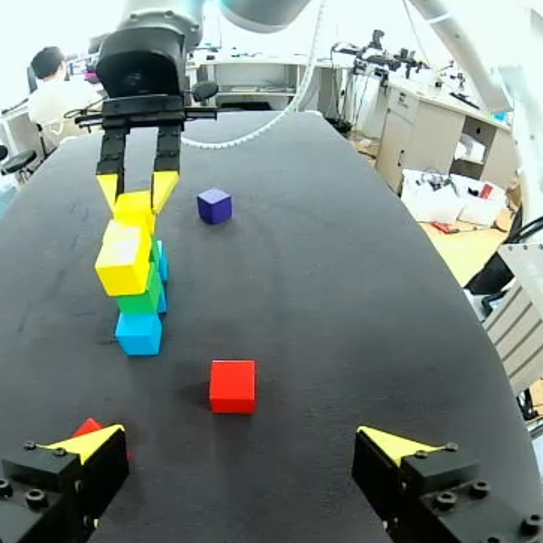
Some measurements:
- If the yellow cube @ (126,249) tows the purple cube @ (213,201) behind it, which way is the pair heading in the image, right or left?
= left
- Going straight to the solid red cube @ (232,376) from the yellow cube @ (126,249), does the wrist move toward the image's right or left side?
= right
- If a second camera were placed far out along the first camera's view direction, facing back at it, which object would it see as more distant, the yellow cube @ (126,249) or the purple cube @ (213,201)?
= the yellow cube
- Which would a tape measure from the camera show a smaller reading for, the solid red cube @ (232,376) or the purple cube @ (213,201)?
= the solid red cube
